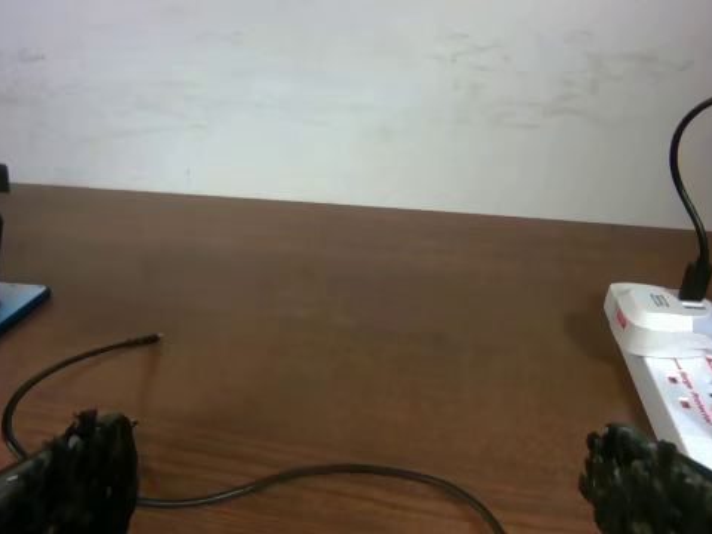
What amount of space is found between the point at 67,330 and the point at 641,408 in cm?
44.7

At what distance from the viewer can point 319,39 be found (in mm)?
550

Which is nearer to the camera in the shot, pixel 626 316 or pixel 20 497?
pixel 20 497

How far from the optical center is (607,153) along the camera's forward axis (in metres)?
0.55

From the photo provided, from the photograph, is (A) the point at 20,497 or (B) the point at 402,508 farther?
(B) the point at 402,508

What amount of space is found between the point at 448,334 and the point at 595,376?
4.49 inches

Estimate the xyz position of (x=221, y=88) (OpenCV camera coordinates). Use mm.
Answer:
(-165, -221, 596)

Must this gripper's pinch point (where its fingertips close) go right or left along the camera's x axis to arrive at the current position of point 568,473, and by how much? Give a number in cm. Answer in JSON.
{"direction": "right", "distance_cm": 12.4}

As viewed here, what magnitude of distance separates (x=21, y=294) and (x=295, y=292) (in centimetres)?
24.5

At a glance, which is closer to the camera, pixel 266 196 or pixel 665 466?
pixel 665 466

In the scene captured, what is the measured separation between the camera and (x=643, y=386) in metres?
0.32

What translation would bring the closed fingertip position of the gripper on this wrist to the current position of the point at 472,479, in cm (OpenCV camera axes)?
(6.6, 9.0, 18.4)

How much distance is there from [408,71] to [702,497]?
54.9cm

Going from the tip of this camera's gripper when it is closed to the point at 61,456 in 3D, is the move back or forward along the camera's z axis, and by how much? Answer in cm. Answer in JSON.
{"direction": "back", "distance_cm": 1.9}

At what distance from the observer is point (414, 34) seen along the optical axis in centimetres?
53.0

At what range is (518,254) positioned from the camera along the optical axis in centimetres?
51.9

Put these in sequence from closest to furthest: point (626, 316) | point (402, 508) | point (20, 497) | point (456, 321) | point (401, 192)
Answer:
point (20, 497) → point (402, 508) → point (626, 316) → point (456, 321) → point (401, 192)

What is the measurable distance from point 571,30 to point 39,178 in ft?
2.39

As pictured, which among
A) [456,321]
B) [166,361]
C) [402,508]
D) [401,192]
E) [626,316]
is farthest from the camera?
[401,192]

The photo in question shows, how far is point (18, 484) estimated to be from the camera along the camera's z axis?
6.7 cm

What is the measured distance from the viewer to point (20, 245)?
21.30 inches

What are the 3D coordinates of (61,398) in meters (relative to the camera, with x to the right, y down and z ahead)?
(-0.204, 0.091, 0.338)

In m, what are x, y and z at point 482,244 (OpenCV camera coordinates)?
(0.144, -0.026, 0.541)

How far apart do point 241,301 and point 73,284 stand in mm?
172

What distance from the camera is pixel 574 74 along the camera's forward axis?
0.52m

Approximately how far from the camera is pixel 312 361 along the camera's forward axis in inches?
14.55

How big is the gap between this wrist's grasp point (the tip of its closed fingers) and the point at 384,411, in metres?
0.24
